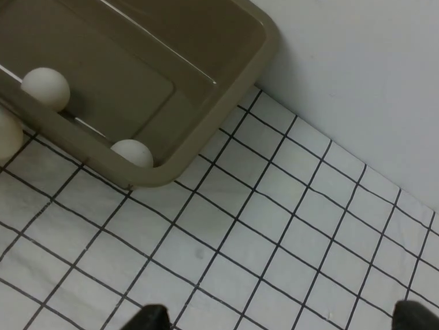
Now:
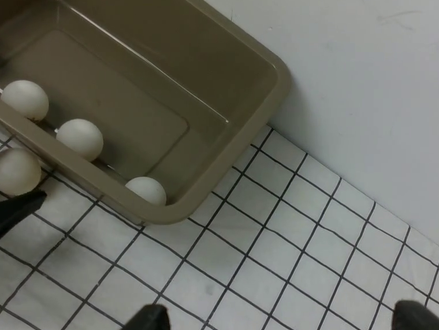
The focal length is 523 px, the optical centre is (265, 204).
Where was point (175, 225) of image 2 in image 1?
[163, 188]
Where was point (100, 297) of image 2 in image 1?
[89, 261]
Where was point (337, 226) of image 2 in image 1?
[328, 189]
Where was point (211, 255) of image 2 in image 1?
[200, 218]
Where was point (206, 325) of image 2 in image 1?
[197, 288]
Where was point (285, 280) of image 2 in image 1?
[275, 243]
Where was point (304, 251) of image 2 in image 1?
[295, 214]
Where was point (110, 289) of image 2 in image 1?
[98, 254]
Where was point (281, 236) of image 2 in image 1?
[271, 199]
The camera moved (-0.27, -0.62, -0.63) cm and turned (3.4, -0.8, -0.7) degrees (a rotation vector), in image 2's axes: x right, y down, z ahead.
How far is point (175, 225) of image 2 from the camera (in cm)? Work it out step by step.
In image 1: (163, 188)
Lens distortion: small
Without the rotation = (163, 188) rotated by (-3.4, 0.8, 0.7) degrees = (171, 218)
Disparity in y = 218 − 225 = -7 px, too small to triangulate
Depth ≈ 50.7 cm
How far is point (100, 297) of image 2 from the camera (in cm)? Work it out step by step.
In image 1: (89, 261)
Lens distortion: small
Without the rotation = (89, 261) rotated by (-3.4, 0.8, 0.7) degrees = (95, 290)
Disparity in y = 290 − 297 = -7 px, too small to triangulate
Depth ≈ 45.1 cm
